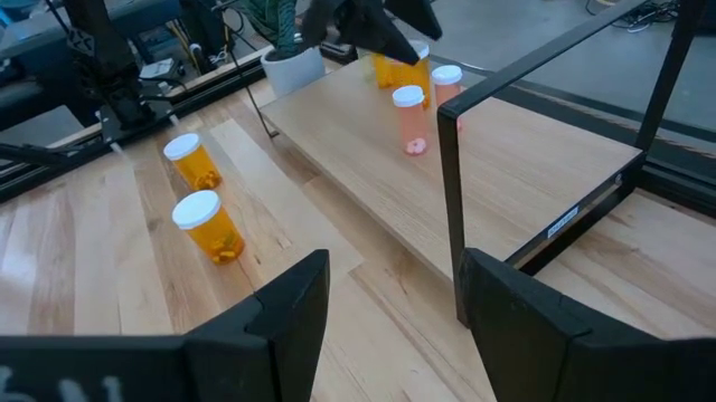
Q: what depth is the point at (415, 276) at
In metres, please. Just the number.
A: 0.308
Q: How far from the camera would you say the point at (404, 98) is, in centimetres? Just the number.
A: 31.6
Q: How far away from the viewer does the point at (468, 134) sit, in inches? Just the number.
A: 14.1
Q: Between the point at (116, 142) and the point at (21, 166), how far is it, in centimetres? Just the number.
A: 16.1
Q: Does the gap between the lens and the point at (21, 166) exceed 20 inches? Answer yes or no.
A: Yes
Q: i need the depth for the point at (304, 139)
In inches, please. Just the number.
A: 16.8
